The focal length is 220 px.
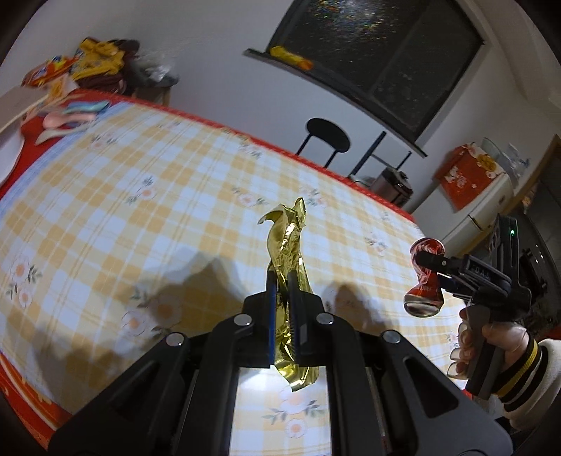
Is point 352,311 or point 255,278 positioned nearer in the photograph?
point 255,278

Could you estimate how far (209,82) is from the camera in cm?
97.8

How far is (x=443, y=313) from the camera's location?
1.379ft

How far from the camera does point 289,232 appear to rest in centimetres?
13.5

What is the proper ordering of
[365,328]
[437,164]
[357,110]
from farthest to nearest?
[437,164]
[357,110]
[365,328]

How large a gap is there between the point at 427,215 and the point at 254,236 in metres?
1.937

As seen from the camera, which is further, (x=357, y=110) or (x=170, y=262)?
(x=357, y=110)

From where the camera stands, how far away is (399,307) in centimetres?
36.2

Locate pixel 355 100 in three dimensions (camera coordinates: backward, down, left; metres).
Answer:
(-1.161, -0.802, -0.482)

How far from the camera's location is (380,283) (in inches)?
15.11

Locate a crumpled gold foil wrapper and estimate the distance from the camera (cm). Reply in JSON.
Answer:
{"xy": [288, 245], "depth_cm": 13.2}

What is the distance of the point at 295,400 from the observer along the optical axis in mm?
183

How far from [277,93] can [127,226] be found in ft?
3.839

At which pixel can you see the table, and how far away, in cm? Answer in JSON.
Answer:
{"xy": [105, 196], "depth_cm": 23.5}

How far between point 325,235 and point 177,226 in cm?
26.4

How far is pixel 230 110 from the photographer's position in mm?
1133

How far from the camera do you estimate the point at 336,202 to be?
50.7cm

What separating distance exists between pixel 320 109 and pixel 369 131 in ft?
1.345

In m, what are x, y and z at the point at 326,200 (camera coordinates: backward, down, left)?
(-0.494, -0.058, -0.108)
